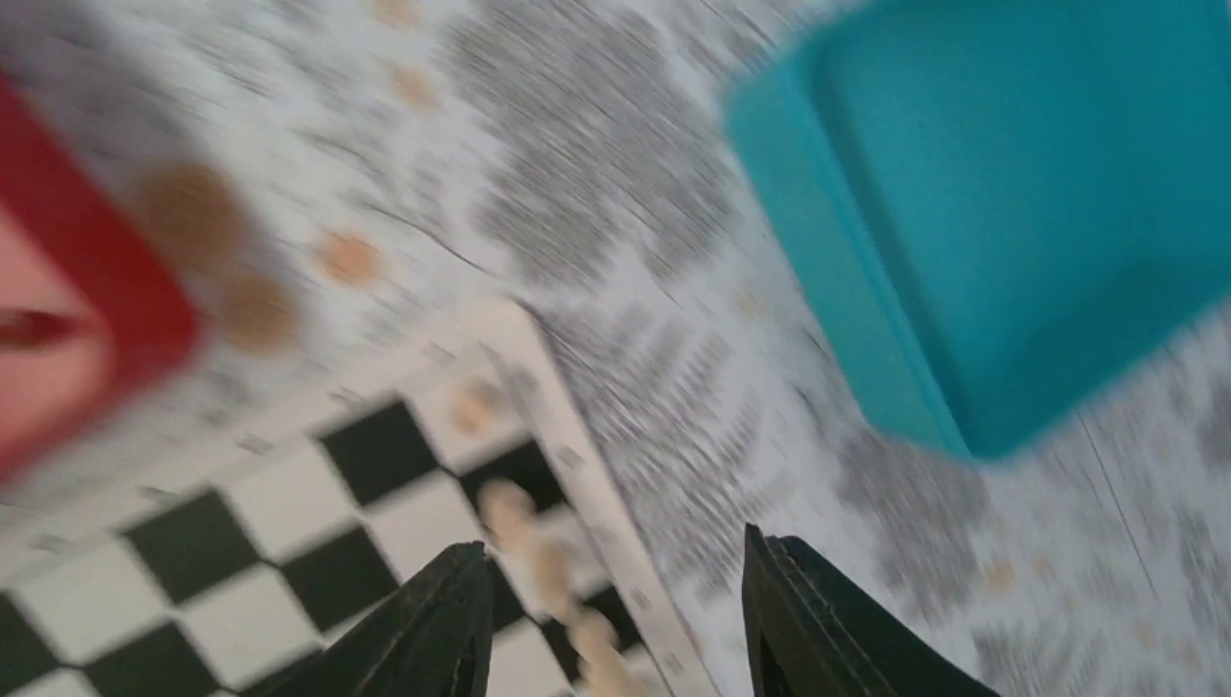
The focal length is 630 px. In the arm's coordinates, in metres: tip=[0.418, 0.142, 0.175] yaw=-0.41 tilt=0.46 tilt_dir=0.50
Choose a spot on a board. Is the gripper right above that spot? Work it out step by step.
Board: at (198, 574)
Where the gripper would land: (519, 408)
Gap right in the picture ≈ -0.120 m
Gap up in the picture ≈ -0.057 m
Picture right, in the arm's axes = (cos(yaw), sin(yaw)) = (cos(-0.41), sin(-0.41)) = (0.917, -0.399)
Picture up, in the arm's axes = (-sin(yaw), cos(yaw)) = (0.399, 0.917)
Move = gap right * picture right + gap up * picture up = -0.120 * (0.917, -0.399) + (-0.057) * (0.399, 0.917) = (-0.133, -0.004) m
Goal = tip + move = (0.418, 0.142) + (-0.133, -0.004) = (0.285, 0.138) m
Distance to move = sqrt((-0.133)^2 + (-0.004)^2) = 0.133 m
Lined up (within 0.02 m)? 0.133 >= 0.02, so no
